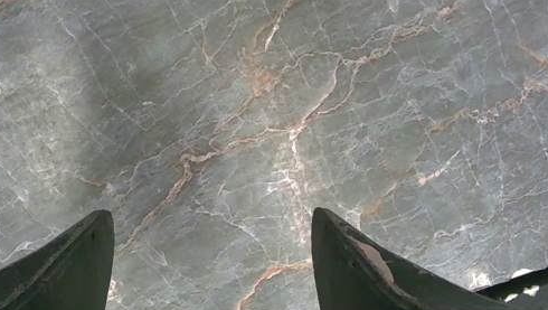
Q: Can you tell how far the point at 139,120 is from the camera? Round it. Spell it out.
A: Nineteen centimetres
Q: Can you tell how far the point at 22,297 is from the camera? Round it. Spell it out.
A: Eight centimetres
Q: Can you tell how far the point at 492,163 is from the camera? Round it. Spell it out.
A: Twenty-five centimetres
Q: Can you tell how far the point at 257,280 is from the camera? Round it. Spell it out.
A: Twenty-two centimetres
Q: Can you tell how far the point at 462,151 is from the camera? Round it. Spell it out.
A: Twenty-four centimetres
